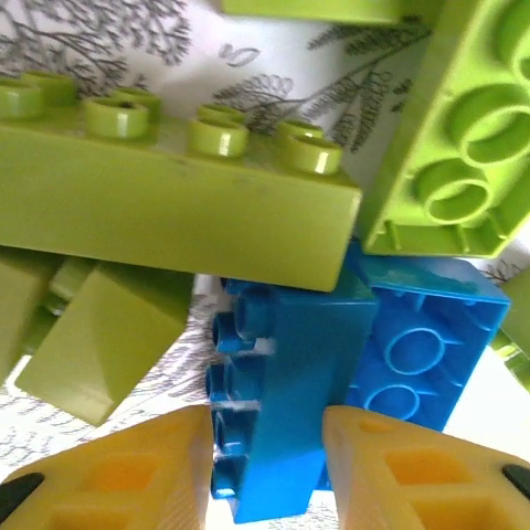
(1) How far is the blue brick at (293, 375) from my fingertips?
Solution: Roughly 17 mm
